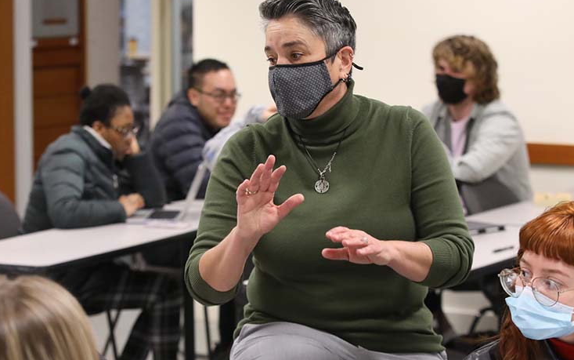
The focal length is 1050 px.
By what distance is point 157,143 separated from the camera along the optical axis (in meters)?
4.50

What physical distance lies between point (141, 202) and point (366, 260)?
2320 millimetres

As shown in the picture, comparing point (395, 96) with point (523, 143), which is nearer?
point (395, 96)

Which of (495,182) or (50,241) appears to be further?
(495,182)

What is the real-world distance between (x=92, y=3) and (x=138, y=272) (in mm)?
3881

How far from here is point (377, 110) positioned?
2.31 m

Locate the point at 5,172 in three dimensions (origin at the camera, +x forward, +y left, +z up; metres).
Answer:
(6.48, 1.75, 0.04)

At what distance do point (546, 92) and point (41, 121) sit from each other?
146 inches

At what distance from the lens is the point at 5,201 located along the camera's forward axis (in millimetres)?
4155

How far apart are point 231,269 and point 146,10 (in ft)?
20.0

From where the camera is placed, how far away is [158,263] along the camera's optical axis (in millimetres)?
4274

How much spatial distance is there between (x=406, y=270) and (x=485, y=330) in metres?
3.26

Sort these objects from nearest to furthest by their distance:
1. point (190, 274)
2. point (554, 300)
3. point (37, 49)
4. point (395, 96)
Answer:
point (554, 300), point (190, 274), point (395, 96), point (37, 49)

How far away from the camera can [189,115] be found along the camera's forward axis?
442 cm

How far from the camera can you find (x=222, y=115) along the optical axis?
443 cm

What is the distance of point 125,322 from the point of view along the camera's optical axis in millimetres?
5591

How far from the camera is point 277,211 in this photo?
204 cm

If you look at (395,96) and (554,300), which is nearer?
(554,300)

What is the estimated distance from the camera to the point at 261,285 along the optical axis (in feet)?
7.53

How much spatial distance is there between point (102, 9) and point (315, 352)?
5.84 m

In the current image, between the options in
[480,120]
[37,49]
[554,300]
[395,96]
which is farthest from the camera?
[37,49]

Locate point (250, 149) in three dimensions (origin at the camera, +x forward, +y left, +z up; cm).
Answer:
(229, 8, 7)

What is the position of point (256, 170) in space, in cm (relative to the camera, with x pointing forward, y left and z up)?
(202, 6, 2)
